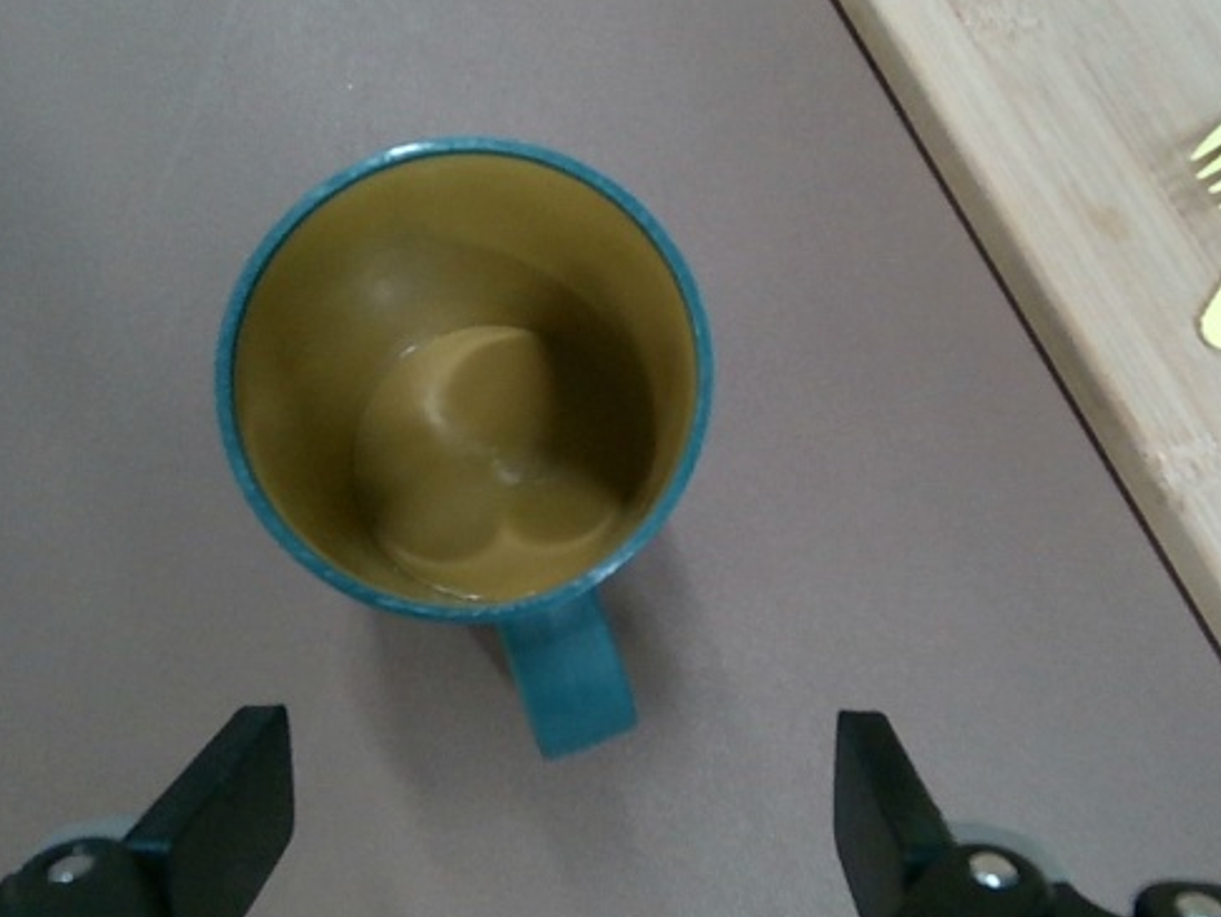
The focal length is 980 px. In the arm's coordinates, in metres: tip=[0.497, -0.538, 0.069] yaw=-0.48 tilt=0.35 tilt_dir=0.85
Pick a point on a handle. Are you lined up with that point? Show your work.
Handle: pixel (574, 687)
Spot straight below the gripper: (562, 768)
Error right in the image ~ 0.002 m
Error up in the image ~ 0.013 m
Image right, in the arm's axes = (cos(yaw), sin(yaw)) = (cos(-0.48), sin(-0.48)) = (0.887, -0.462)
Image up, in the arm's axes = (-sin(yaw), cos(yaw)) = (0.462, 0.887)
Move = error right * image right + error up * image up = 0.002 * (0.887, -0.462) + 0.013 * (0.462, 0.887) = (0.008, 0.011) m
Goal = tip + move = (0.497, -0.538) + (0.008, 0.011) = (0.505, -0.527) m
Distance to move = sqrt(0.008**2 + 0.011**2) = 0.014 m
Lined up (within 0.02 m)? 0.014 < 0.02, so yes
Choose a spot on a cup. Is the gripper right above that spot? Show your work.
Cup: pixel (468, 335)
Spot straight below the gripper: (562, 768)
Error right in the image ~ -0.024 m
Error up in the image ~ 0.102 m
Image right, in the arm's axes = (cos(yaw), sin(yaw)) = (cos(-0.48), sin(-0.48)) = (0.887, -0.462)
Image up, in the arm's axes = (-sin(yaw), cos(yaw)) = (0.462, 0.887)
Move = error right * image right + error up * image up = -0.024 * (0.887, -0.462) + 0.102 * (0.462, 0.887) = (0.026, 0.102) m
Goal = tip + move = (0.497, -0.538) + (0.026, 0.102) = (0.523, -0.436) m
Distance to move = sqrt(0.026**2 + 0.102**2) = 0.105 m
Lined up (within 0.02 m)? 0.105 >= 0.02, so no
